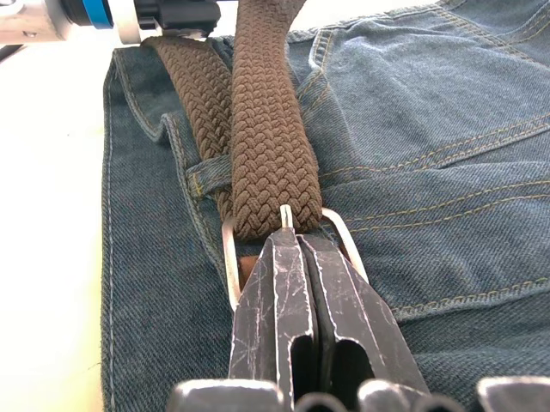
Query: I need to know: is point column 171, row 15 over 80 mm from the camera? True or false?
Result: true
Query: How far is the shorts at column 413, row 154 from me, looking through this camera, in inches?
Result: 6.3 in
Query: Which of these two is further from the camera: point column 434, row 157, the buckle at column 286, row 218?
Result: point column 434, row 157
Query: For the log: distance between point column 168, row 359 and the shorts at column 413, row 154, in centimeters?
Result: 13.4 cm
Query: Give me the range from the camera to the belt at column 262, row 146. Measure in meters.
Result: 0.117 m
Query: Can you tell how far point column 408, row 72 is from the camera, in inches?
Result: 8.1 in
